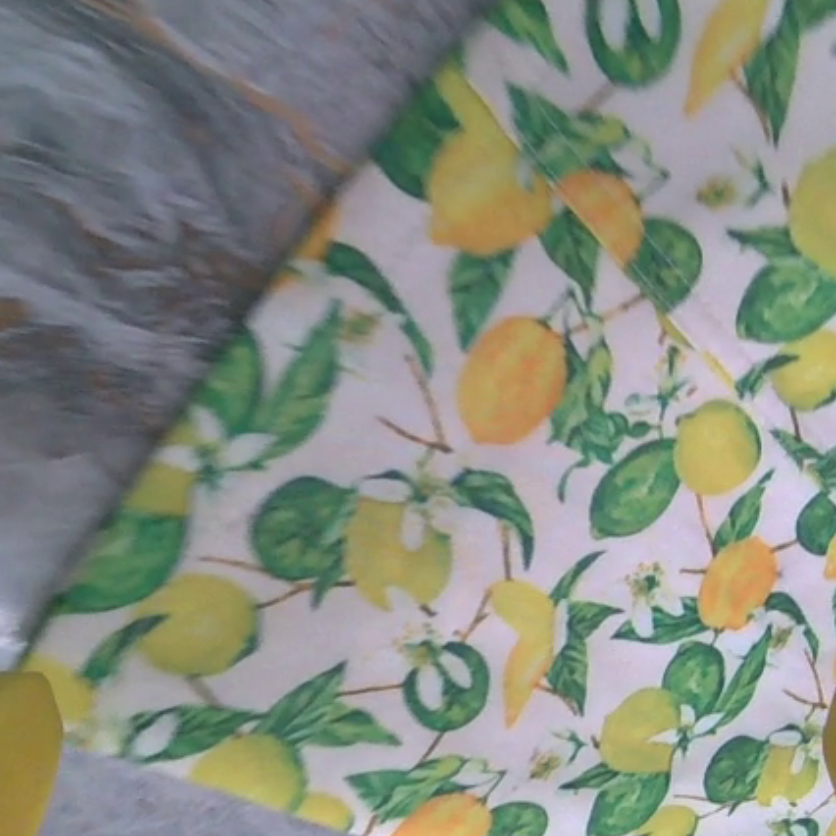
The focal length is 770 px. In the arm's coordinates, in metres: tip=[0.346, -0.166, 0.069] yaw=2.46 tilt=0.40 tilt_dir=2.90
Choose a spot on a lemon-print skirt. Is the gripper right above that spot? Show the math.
Lemon-print skirt: at (617, 407)
Going straight down, the gripper lands at: (334, 538)
Offset right in the picture ≈ 0.058 m
Offset up in the picture ≈ 0.020 m
Picture right, in the arm's axes = (cos(yaw), sin(yaw)) = (cos(2.46), sin(2.46)) = (-0.777, 0.630)
Picture up, in the arm's axes = (-sin(yaw), cos(yaw)) = (-0.630, -0.777)
Move = offset right * picture right + offset up * picture up = 0.058 * (-0.777, 0.630) + 0.020 * (-0.630, -0.777) = (-0.058, 0.021) m
Goal = tip + move = (0.346, -0.166) + (-0.058, 0.021) = (0.288, -0.145) m
Distance to move = sqrt((-0.058)^2 + 0.021^2) = 0.062 m
Lined up (within 0.02 m)? 0.062 >= 0.02, so no
